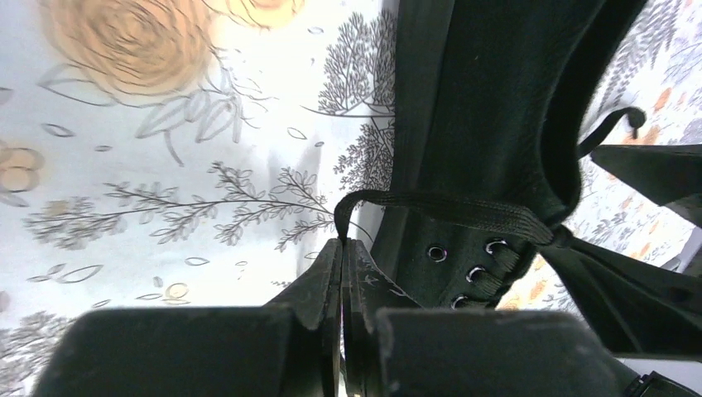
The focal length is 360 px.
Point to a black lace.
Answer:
[448, 211]

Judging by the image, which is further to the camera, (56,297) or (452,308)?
(452,308)

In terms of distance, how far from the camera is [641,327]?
0.562 ft

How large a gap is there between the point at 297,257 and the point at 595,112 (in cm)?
23.6

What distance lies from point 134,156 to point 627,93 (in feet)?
1.06

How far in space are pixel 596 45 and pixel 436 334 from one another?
0.12 m

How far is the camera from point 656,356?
0.540ft

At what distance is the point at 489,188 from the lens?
132 millimetres

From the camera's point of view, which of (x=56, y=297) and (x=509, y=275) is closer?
(x=56, y=297)

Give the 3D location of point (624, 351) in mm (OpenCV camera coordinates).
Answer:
(138, 75, 178)

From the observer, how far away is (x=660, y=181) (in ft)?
0.69

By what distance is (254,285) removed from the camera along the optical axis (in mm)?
156

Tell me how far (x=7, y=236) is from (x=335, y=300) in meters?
0.10

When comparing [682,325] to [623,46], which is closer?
[682,325]

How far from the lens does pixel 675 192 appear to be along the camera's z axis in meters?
0.21

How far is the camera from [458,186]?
137mm

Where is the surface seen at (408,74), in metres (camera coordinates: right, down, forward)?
(0.022, -0.050, 0.141)

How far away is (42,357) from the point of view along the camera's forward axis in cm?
12.1
